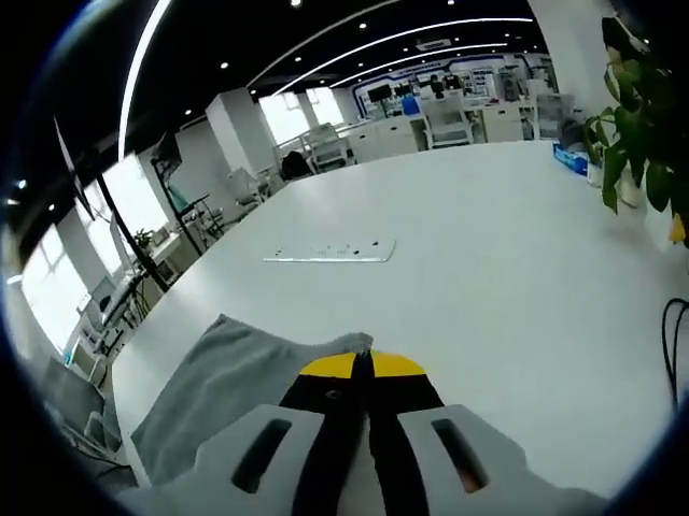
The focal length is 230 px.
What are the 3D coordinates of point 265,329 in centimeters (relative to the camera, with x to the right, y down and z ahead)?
(-13.2, 11.3, 29.7)

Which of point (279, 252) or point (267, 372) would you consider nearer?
point (267, 372)

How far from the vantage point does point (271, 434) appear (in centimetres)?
4.7

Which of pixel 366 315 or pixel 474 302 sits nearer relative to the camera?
pixel 474 302

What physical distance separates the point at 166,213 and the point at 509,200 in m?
5.01

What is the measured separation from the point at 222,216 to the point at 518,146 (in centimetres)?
339.7

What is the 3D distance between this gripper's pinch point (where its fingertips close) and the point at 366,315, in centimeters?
13.6

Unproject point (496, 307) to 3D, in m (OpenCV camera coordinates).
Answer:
(0.146, 0.059, 0.200)

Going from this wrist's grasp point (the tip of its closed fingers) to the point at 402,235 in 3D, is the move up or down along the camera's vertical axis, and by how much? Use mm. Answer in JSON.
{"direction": "up", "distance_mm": 81}

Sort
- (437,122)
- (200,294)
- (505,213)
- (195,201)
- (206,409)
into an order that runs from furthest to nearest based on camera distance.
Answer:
(437,122), (195,201), (200,294), (505,213), (206,409)

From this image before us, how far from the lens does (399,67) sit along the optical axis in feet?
16.31

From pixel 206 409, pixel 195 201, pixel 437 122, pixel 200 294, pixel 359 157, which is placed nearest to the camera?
pixel 206 409

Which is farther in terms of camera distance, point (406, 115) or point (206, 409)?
point (406, 115)

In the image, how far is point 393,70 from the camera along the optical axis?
5119mm

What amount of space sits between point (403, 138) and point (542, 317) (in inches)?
98.60

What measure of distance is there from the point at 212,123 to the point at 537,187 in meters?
5.15

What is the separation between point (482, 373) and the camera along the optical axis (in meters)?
0.15

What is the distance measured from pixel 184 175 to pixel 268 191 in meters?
2.11

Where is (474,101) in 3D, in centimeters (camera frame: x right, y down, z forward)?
(132.4, -169.0, 190.9)

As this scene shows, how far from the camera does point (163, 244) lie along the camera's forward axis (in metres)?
1.94

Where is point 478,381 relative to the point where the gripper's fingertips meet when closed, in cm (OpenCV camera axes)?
(9.3, 5.6, 2.4)

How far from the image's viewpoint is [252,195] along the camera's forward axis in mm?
3082

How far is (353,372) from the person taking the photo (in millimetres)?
90

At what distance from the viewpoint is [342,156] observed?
2.69 m

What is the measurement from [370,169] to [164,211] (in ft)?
14.98

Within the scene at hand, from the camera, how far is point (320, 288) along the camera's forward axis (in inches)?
13.05

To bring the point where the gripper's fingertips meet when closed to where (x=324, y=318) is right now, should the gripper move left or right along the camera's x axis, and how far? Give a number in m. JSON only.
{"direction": "left", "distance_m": 0.052}
